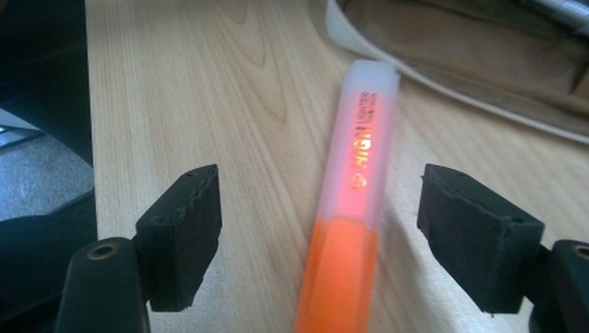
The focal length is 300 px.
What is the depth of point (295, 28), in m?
0.176
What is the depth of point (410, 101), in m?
0.145
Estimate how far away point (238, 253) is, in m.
0.125
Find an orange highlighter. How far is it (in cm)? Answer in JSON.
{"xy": [334, 301], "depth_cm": 10.0}
